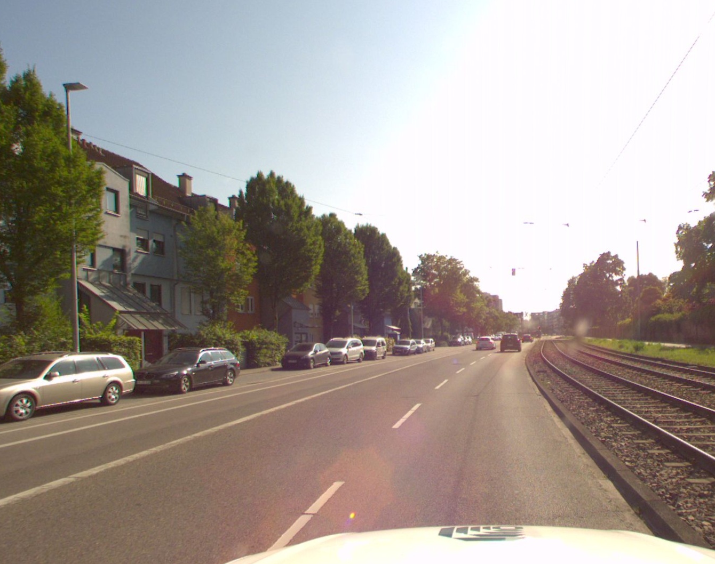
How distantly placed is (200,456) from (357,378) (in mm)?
12556

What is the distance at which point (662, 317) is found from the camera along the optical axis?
1848 inches

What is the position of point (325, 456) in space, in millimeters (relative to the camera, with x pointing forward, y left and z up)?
(6696, 353, -2202)

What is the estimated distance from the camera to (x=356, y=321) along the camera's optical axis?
53296 millimetres

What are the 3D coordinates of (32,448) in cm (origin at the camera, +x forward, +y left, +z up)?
(921, 488, -262)

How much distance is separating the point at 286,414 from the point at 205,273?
20837 mm

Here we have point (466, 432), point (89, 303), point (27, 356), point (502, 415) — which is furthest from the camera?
point (89, 303)

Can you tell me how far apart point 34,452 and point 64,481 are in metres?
2.61

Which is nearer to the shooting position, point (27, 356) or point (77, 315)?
point (27, 356)

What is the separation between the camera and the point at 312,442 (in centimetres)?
770

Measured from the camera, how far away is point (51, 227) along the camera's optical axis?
1912 cm

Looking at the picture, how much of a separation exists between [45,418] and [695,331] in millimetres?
42389

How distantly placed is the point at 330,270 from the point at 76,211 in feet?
82.3

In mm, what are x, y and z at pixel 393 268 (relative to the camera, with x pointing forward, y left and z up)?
(55669, -4229, 1327)

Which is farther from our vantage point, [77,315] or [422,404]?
[77,315]

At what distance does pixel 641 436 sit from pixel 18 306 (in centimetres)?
2437

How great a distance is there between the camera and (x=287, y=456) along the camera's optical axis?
679 cm

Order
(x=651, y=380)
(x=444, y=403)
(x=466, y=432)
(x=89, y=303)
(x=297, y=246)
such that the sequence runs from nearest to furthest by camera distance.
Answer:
(x=466, y=432)
(x=444, y=403)
(x=651, y=380)
(x=89, y=303)
(x=297, y=246)

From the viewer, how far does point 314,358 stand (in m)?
30.7

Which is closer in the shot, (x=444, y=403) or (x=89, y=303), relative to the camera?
(x=444, y=403)

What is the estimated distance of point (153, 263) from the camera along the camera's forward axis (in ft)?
101

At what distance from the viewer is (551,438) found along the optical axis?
6.80 metres

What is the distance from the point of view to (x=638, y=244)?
2191 inches
